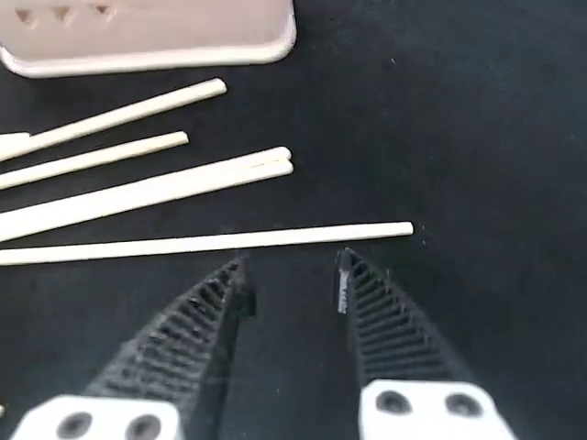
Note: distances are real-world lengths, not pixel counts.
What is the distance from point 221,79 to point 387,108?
84 mm

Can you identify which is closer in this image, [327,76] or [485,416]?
[485,416]

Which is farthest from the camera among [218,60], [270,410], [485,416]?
[218,60]

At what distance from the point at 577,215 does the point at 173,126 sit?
0.629 feet

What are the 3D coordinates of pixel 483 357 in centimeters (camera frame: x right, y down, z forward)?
(7.9, 5.8, 17.0)

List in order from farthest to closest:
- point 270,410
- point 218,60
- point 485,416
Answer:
point 218,60 > point 270,410 > point 485,416

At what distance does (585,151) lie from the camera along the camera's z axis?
0.659 ft

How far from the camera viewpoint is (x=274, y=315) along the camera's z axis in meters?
0.173

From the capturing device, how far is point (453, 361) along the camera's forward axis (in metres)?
0.092

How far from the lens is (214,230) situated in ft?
0.606

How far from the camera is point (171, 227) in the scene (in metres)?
0.185

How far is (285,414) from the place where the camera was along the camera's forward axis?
161 millimetres

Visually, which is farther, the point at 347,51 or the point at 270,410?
the point at 347,51

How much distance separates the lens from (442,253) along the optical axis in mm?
183

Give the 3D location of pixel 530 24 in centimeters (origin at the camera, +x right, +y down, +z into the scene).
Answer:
(13.1, -10.2, 22.5)

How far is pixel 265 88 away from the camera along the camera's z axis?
0.208 meters

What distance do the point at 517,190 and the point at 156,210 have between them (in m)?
0.166

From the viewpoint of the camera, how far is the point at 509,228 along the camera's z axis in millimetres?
188

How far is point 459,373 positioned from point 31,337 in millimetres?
161

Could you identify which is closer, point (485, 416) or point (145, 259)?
point (485, 416)

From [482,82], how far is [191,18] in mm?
146

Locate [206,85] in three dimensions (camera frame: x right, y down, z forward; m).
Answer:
(-0.040, -0.063, 0.205)
